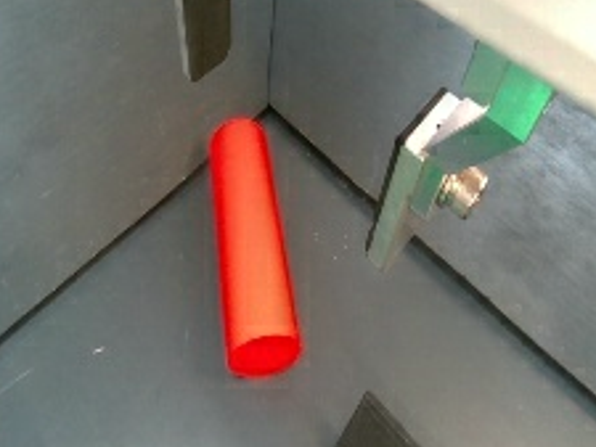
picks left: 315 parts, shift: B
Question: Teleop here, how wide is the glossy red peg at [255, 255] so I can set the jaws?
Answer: 1.9 inches

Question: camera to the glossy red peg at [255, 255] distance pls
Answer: 11.2 inches

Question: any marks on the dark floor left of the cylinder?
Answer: Yes, there are a few small pale marks or scuffs on the floor toward the lower left.

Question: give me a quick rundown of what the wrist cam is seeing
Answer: A red cylinder lies on a dark grey floor, with one end near the corner where two dark grey walls meet. A green bracket-like part with a metal screw head sticks in from the upper right, below a blurry pale edge. Dark pieces also poke into view at the top and bottom.

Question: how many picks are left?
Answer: 315 parts

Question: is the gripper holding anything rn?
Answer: No, nothing appears to be held.

